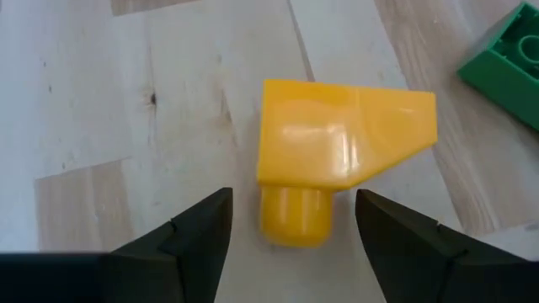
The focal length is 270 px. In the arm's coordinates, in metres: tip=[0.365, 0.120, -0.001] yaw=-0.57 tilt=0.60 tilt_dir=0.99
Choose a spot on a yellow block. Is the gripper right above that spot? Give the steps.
Yellow block: pixel (337, 147)
Spot straight below the gripper: (296, 199)
Error right in the image: about 0.011 m
Error up in the image: about 0.016 m
Image right, in the arm's axes = (cos(yaw), sin(yaw)) = (cos(-0.57), sin(-0.57)) = (0.842, -0.540)
Image up, in the arm's axes = (-sin(yaw), cos(yaw)) = (0.540, 0.842)
Move = error right * image right + error up * image up = 0.011 * (0.842, -0.540) + 0.016 * (0.540, 0.842) = (0.018, 0.008) m
Target = tip + move = (0.365, 0.120) + (0.018, 0.008) = (0.383, 0.128) m
Distance to move = sqrt(0.018^2 + 0.008^2) = 0.01970 m
Lined up (within 0.02 m)? 0.01970 < 0.02, so yes
